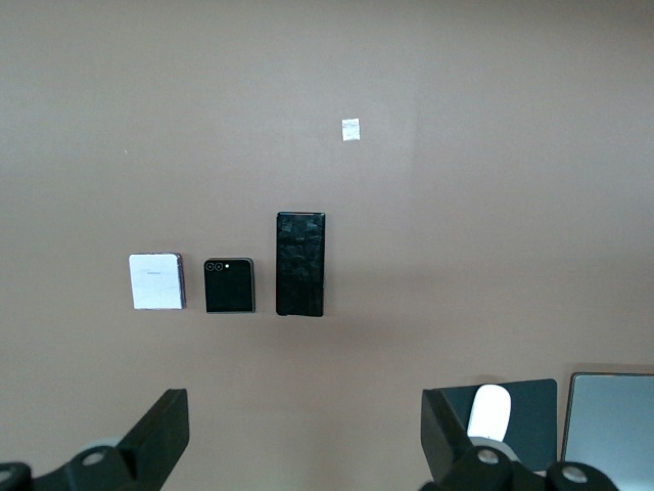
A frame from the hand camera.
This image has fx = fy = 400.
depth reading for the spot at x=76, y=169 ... 0.58m
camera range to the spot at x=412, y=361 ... 0.63m
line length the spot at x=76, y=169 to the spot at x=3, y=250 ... 0.17m
